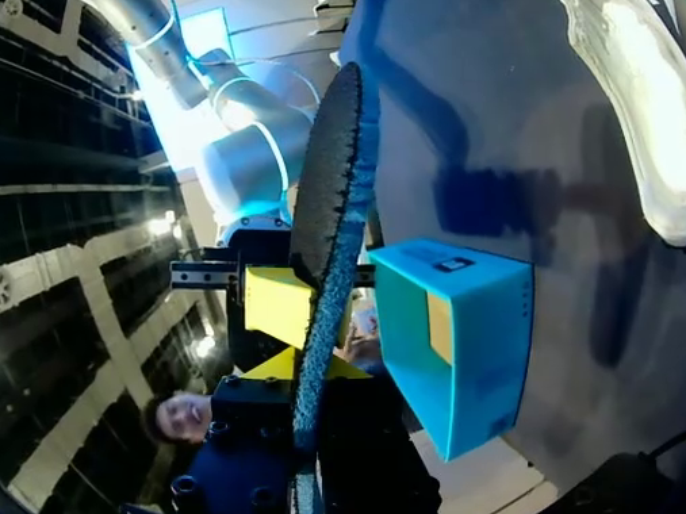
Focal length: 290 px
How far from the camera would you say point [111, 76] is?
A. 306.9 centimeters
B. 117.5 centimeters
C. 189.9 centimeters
A
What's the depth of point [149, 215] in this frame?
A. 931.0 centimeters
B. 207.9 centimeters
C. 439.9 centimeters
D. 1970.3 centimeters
C
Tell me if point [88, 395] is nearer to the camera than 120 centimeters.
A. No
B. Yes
A
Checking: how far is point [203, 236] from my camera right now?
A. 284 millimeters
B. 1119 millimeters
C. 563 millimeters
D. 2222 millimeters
D
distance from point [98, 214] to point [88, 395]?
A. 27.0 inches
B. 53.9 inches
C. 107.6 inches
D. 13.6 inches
C
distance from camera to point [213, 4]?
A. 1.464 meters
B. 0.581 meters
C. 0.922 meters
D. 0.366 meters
A
